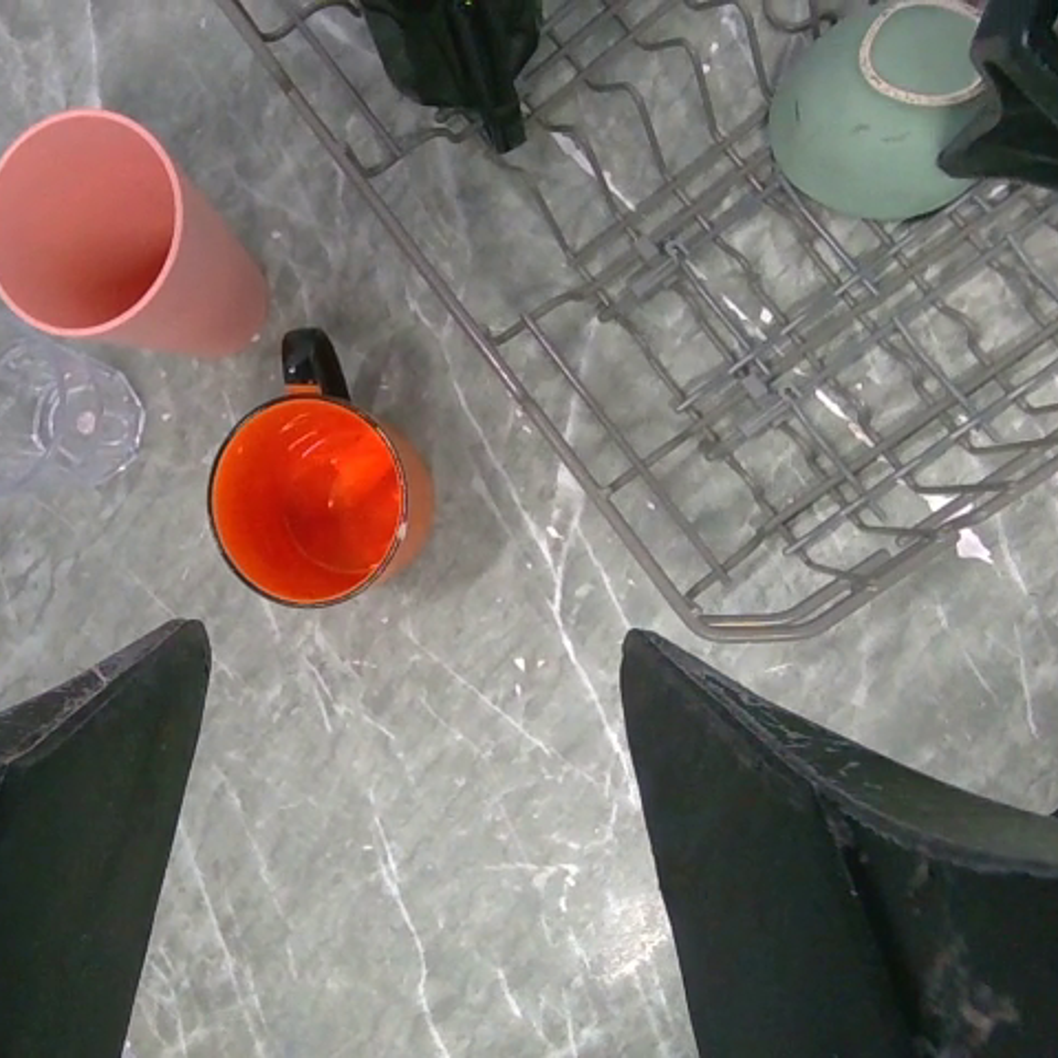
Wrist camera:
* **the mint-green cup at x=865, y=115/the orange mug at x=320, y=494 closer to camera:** the mint-green cup
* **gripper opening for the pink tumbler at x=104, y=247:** 111 mm
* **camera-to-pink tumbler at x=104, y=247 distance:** 399 mm
